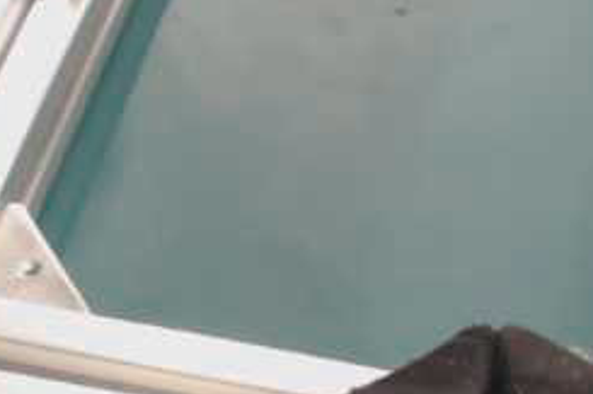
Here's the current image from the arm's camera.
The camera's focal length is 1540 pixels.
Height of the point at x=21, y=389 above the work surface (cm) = 2.8
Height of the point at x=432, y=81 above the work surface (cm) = 0.0
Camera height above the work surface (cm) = 30.0
